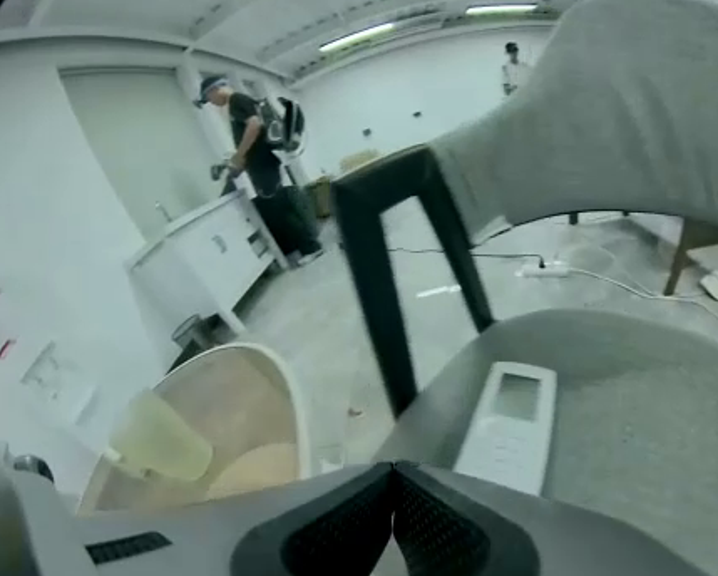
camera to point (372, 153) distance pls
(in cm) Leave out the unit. 356.3
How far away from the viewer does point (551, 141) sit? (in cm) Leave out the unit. 21.6
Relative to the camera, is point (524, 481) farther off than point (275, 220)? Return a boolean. False
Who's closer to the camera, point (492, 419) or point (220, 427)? point (492, 419)
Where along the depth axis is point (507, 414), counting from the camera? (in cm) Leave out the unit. 14.9
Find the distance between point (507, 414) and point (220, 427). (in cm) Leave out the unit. 58.4
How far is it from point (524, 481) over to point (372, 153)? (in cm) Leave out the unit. 402.6
